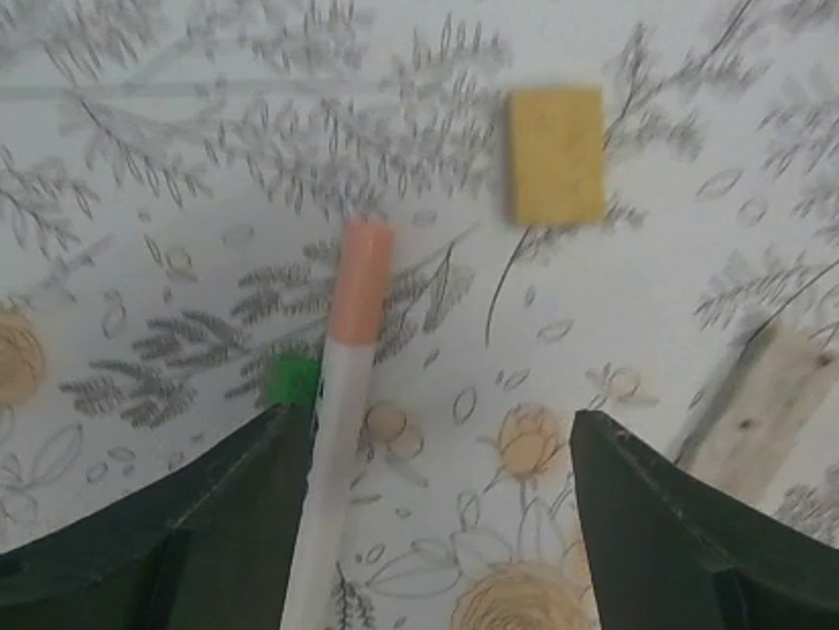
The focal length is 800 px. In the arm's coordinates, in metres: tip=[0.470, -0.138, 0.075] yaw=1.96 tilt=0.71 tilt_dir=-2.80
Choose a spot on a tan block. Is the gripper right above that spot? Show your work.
Tan block: at (555, 153)
Going straight down, the gripper lands at: (430, 359)
Error right in the image ≈ 0.029 m
Error up in the image ≈ 0.052 m
Image right, in the arm's axes = (cos(yaw), sin(yaw)) = (cos(1.96), sin(1.96)) = (-0.379, 0.925)
Image up, in the arm's axes = (-sin(yaw), cos(yaw)) = (-0.925, -0.379)
Move = error right · image right + error up · image up = 0.029 · (-0.379, 0.925) + 0.052 · (-0.925, -0.379) = (-0.059, 0.007) m
Target = tip + move = (0.470, -0.138) + (-0.059, 0.007) = (0.411, -0.131) m
Distance to move = √((-0.059)² + 0.007²) = 0.059 m
Lined up (within 0.02 m)? 0.059 ≥ 0.02, so no
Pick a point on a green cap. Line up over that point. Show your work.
Green cap: at (291, 376)
Going straight down, the gripper lands at: (430, 359)
Error right in the image ≈ -0.035 m
Error up in the image ≈ -0.004 m
Image right, in the arm's axes = (cos(yaw), sin(yaw)) = (cos(1.96), sin(1.96)) = (-0.379, 0.925)
Image up, in the arm's axes = (-sin(yaw), cos(yaw)) = (-0.925, -0.379)
Move = error right · image right + error up · image up = -0.035 · (-0.379, 0.925) + (-0.004) · (-0.925, -0.379) = (0.017, -0.031) m
Target = tip + move = (0.470, -0.138) + (0.017, -0.031) = (0.487, -0.169) m
Distance to move = √(0.017² + (-0.031)²) = 0.035 m
Lined up already (within 0.02 m)? 0.035 ≥ 0.02, so no
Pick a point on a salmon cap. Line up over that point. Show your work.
Salmon cap: at (360, 283)
Going straight down, the gripper lands at: (430, 359)
Error right in the image ≈ -0.017 m
Error up in the image ≈ 0.021 m
Image right, in the arm's axes = (cos(yaw), sin(yaw)) = (cos(1.96), sin(1.96)) = (-0.379, 0.925)
Image up, in the arm's axes = (-sin(yaw), cos(yaw)) = (-0.925, -0.379)
Move = error right · image right + error up · image up = -0.017 · (-0.379, 0.925) + 0.021 · (-0.925, -0.379) = (-0.013, -0.024) m
Target = tip + move = (0.470, -0.138) + (-0.013, -0.024) = (0.457, -0.162) m
Distance to move = √((-0.013)² + (-0.024)²) = 0.027 m
Lined up already (within 0.02 m)? 0.027 ≥ 0.02, so no
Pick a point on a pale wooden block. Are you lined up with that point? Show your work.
Pale wooden block: at (766, 409)
Going straight down, the gripper lands at: (430, 359)
Error right in the image ≈ 0.085 m
Error up in the image ≈ -0.011 m
Image right, in the arm's axes = (cos(yaw), sin(yaw)) = (cos(1.96), sin(1.96)) = (-0.379, 0.925)
Image up, in the arm's axes = (-sin(yaw), cos(yaw)) = (-0.925, -0.379)
Move = error right · image right + error up · image up = 0.085 · (-0.379, 0.925) + (-0.011) · (-0.925, -0.379) = (-0.022, 0.083) m
Target = tip + move = (0.470, -0.138) + (-0.022, 0.083) = (0.448, -0.055) m
Distance to move = √((-0.022)² + 0.083²) = 0.086 m
Lined up (within 0.02 m)? 0.086 ≥ 0.02, so no
